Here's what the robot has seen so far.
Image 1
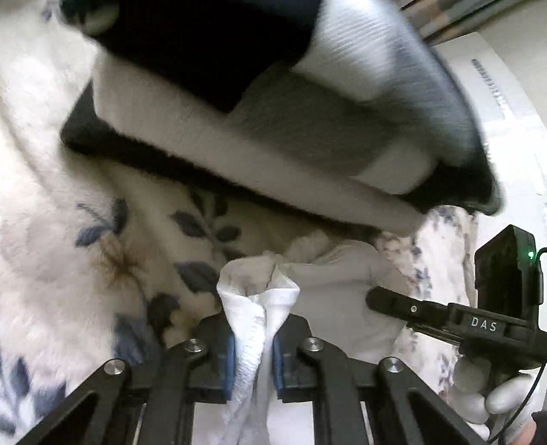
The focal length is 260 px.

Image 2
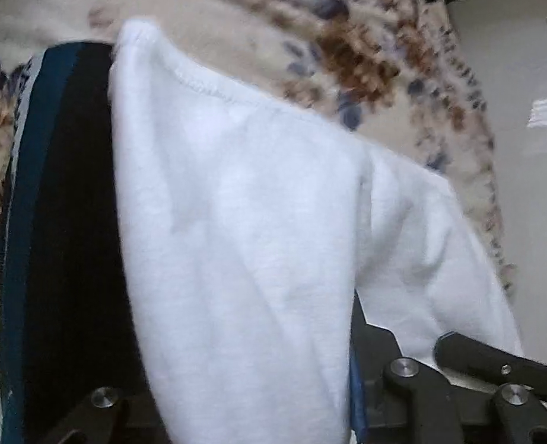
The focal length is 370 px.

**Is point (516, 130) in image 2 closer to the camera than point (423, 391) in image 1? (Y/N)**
N

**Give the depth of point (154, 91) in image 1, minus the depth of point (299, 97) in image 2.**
-36.1 cm

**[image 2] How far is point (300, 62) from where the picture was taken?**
approx. 46.1 cm

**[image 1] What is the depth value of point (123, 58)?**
approx. 7.2 cm

